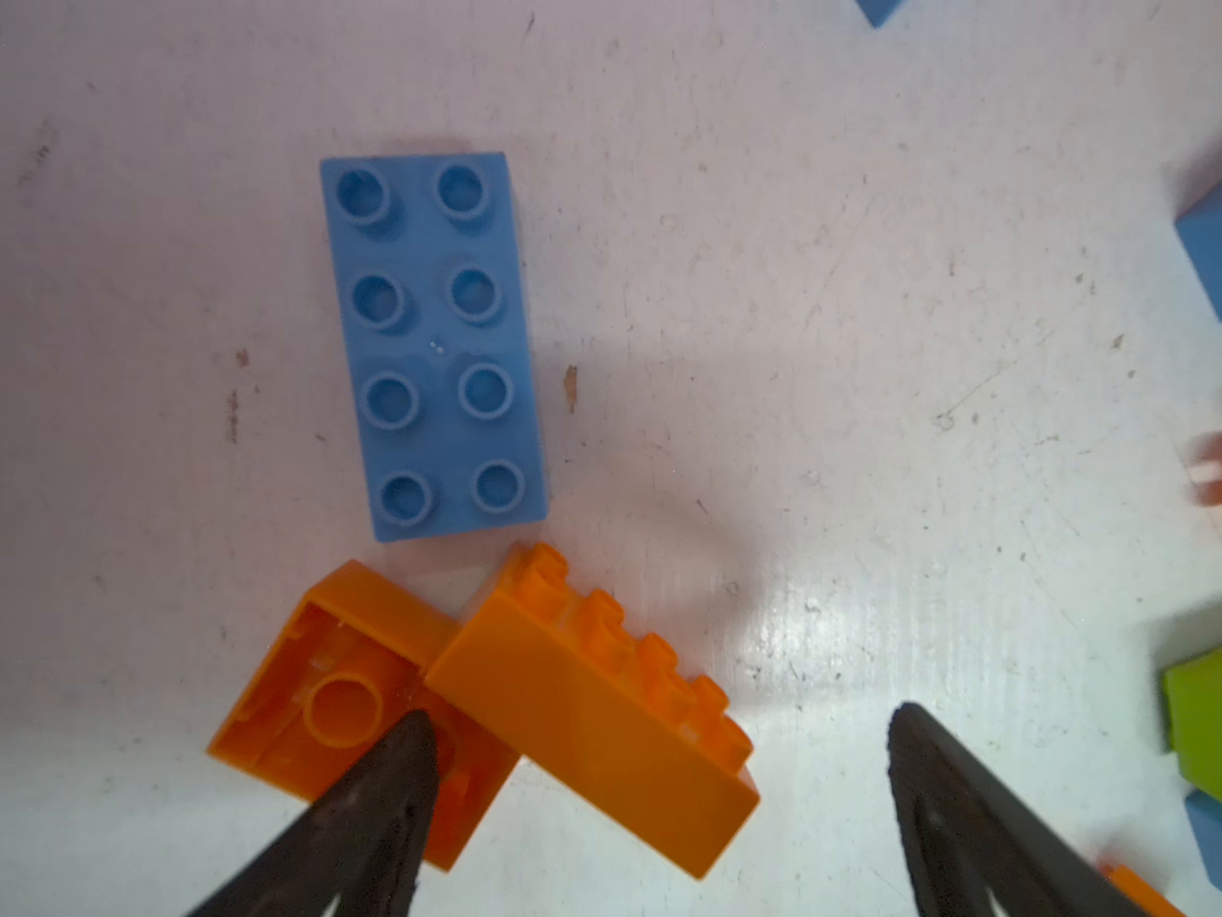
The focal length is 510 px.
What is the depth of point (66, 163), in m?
0.10
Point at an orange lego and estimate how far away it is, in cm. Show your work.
Location: (577, 692)
Edge pixels: (472, 604), (754, 807)
Apparent span = sqrt((754 - 472)**2 + (807 - 604)**2) = 347 px
True span ~ 6.5 cm
Depth = focal length * true span / apparent span = 510 * 6.5 / 347 = 9.6 cm
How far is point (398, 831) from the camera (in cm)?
8.6
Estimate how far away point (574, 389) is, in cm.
11.6
